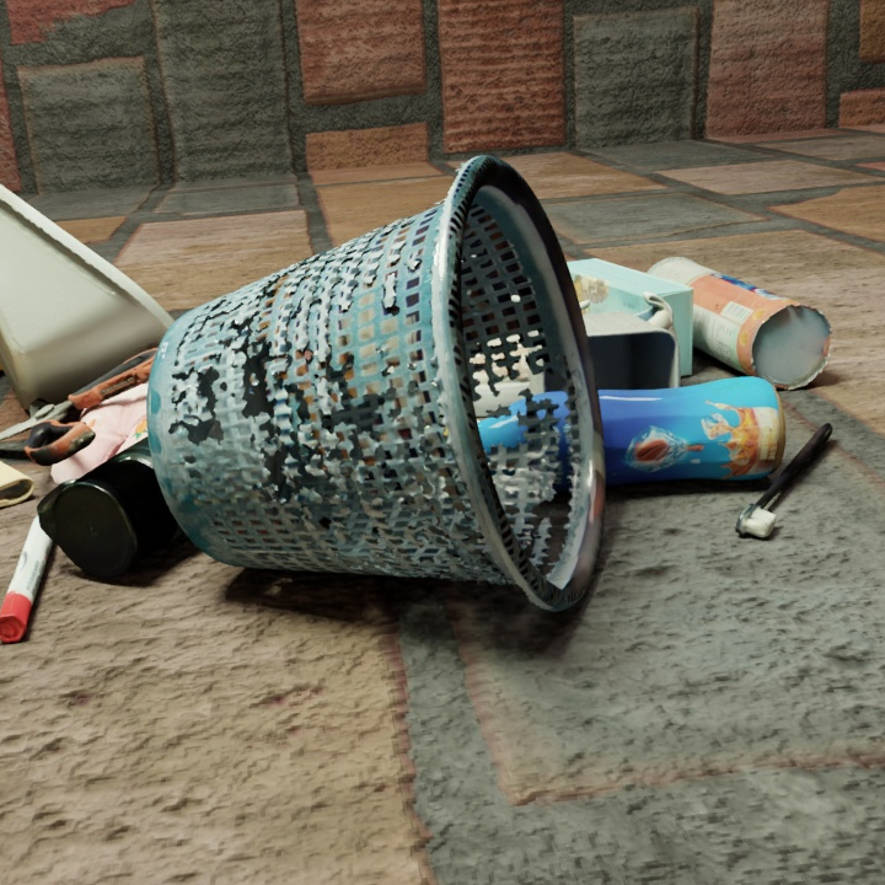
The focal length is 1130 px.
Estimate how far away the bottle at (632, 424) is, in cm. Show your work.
Edges: (482, 437), (784, 428)
Actual size parallel to the image plane ≈ 19.0 cm
Size in pixels = √((784 - 482)² + (437 - 428)²) = 302 px
Distance from the camera = focal length · actual size / size in pixels = 1130 · 19.0 / 302 = 71.1 cm
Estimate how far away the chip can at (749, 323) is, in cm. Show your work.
Edges: (647, 271), (829, 347)
Actual size parallel to the image plane ≈ 16.8 cm
Size in pixels = √((829 - 647)² + (347 - 271)²) = 197 px
Distance from the camera = focal length · actual size / size in pixels = 1130 · 16.8 / 197 = 96.4 cm
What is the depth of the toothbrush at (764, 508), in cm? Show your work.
Edges: (826, 423), (752, 538)
Actual size parallel to the image plane ≈ 8.4 cm
Size in pixels = √((826 - 752)² + (538 - 423)²) = 137 px
Distance from the camera = focal length · actual size / size in pixels = 1130 · 8.4 / 137 = 69.3 cm
